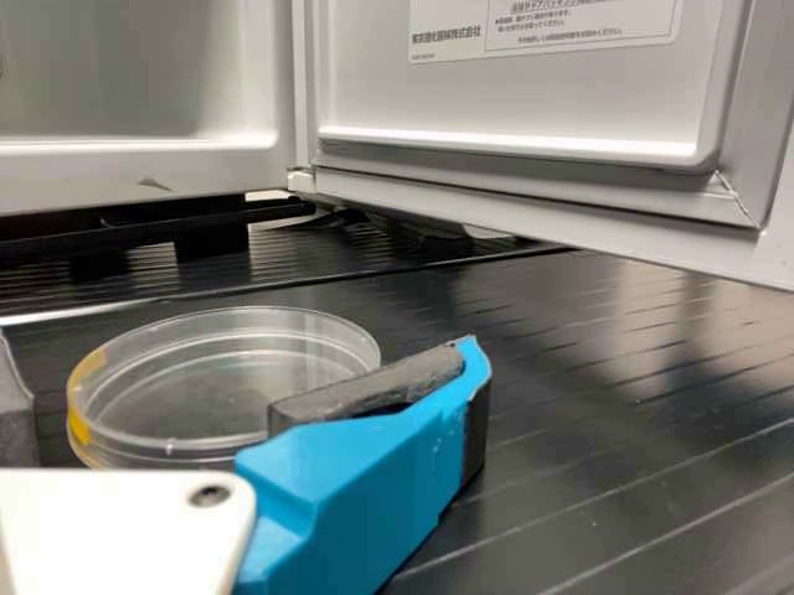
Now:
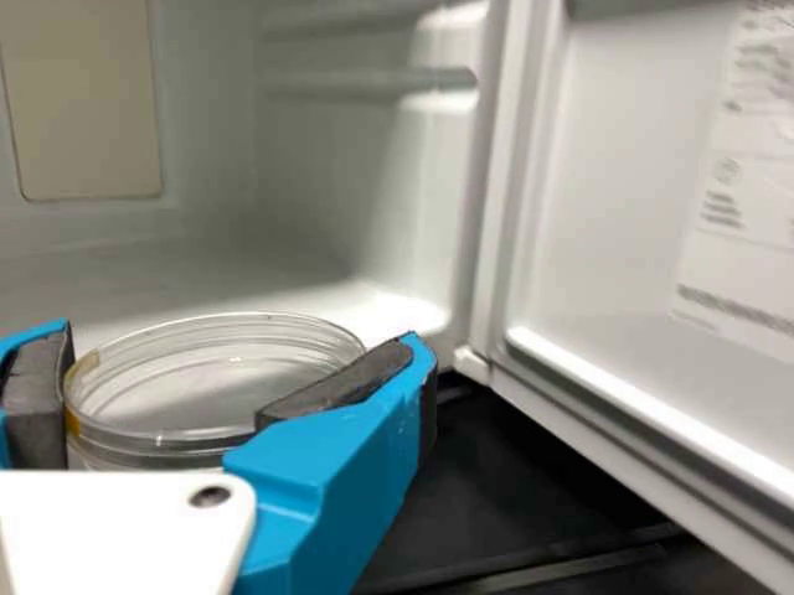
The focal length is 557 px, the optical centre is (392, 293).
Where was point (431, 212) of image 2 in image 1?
[251, 46]
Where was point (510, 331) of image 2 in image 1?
[322, 129]
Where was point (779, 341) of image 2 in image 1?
[465, 45]
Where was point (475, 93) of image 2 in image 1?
out of view
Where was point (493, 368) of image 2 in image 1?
[315, 174]
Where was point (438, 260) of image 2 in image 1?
[262, 88]
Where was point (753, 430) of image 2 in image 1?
[462, 119]
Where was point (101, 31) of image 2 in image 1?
out of view
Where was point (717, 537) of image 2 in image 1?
[454, 212]
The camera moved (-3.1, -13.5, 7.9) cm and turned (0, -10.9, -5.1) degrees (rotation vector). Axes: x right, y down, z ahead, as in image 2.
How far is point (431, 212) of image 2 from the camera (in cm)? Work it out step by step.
Same point in image 1: (251, 46)
Lens distortion: small
With the camera's turn undone = (251, 46) rotated by (0, 10.9, 5.1) degrees = (381, 46)
Disparity in y = 46 − 212 = -166 px
Pixels from centre = 46 − 293 = -247 px
Depth = (focal length × move down − pixels from centre × move ahead) / disparity = (557 × (-13.5) − (-247) × 7.9) / (-166) = (-7519.5 − (-1951.3)) / (-166) = -5568.2 / (-166) = 33.5 cm
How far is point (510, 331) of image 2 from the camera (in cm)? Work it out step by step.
Same point in image 1: (322, 129)
Lens distortion: small
With the camera's turn undone = (322, 129) rotated by (0, 10.9, 5.1) degrees = (443, 129)
Disparity in y = 129 − 331 = -202 px
Pixels from centre = 129 − 293 = -164 px
Depth = (focal length × move down − pixels from centre × move ahead) / disparity = (557 × (-13.5) − (-164) × 7.9) / (-202) = (-7519.5 − (-1295.6)) / (-202) = -6223.9 / (-202) = 30.8 cm
